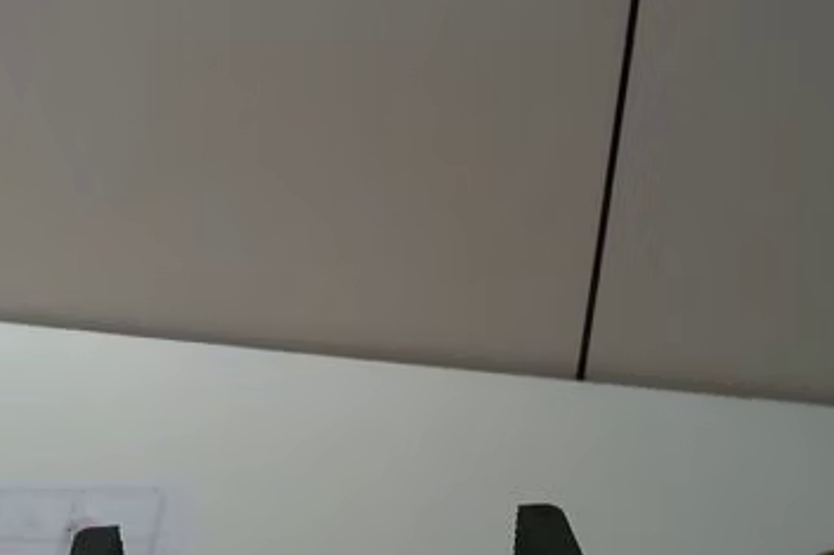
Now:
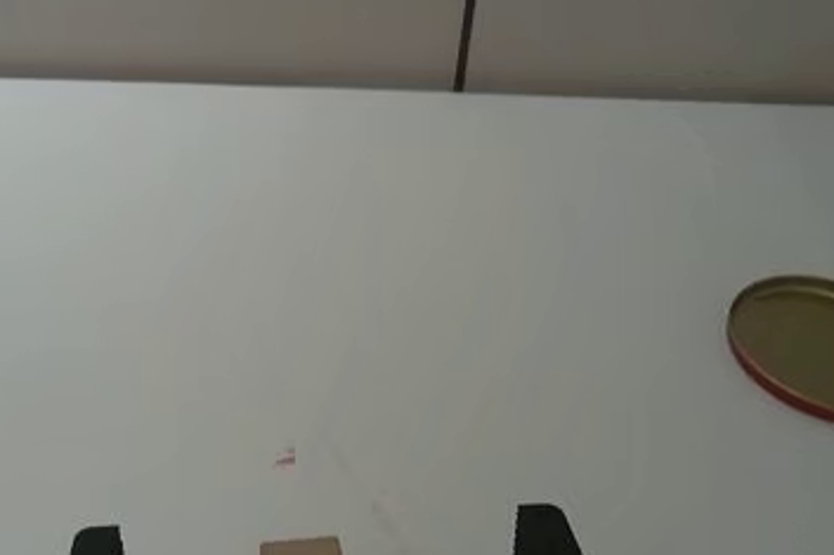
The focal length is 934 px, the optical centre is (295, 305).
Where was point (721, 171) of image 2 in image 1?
[803, 458]
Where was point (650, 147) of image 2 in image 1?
[740, 435]
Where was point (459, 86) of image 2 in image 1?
[581, 374]
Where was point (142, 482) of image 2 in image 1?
out of view
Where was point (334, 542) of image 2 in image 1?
out of view
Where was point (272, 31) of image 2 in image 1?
[429, 323]
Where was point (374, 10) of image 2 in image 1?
[511, 312]
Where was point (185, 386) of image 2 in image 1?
out of view
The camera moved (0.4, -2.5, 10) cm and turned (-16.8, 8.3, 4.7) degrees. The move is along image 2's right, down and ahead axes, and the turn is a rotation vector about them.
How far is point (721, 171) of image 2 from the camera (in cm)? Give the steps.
Same point in image 1: (803, 458)
Lens distortion: small
Without the rotation = (803, 458) rotated by (16.8, -8.3, -4.7) degrees = (639, 147)
Shift in x = 639 - 721 = -82 px
Pixels from centre = 639 - 295 = 344 px
Depth = (focal length · move right - pixels from centre · move ahead) / shift = (934 · 0.4 - 344 · 10) / (-82) = (373.6 - 3440) / (-82) = -3066.4 / (-82) = 37.4 cm
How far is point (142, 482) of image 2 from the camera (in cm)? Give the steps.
Same point in image 1: out of view, so can't triangulate
Depth by eye ≈ 27.9 cm
